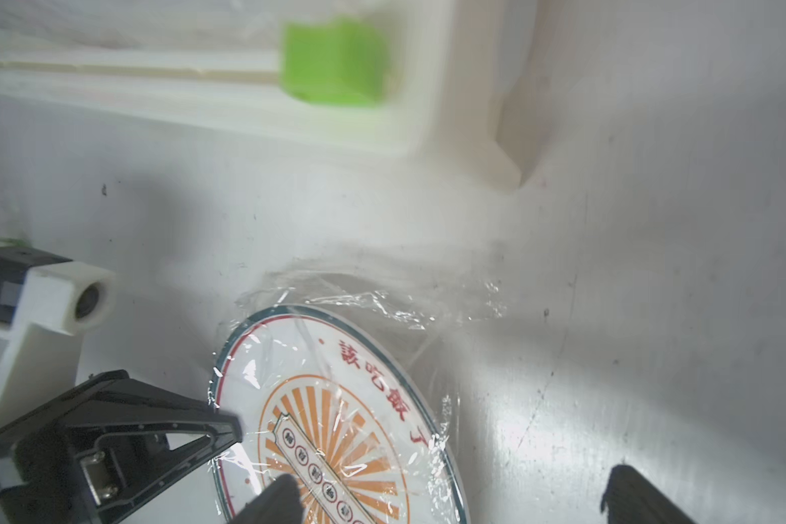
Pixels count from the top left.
<question>TCP to the plastic wrap seen at (394, 300), side/vertical/depth components (centimetres)?</question>
<answer>Looks like 1.0 cm left, 1.0 cm up and 7.8 cm forward.</answer>
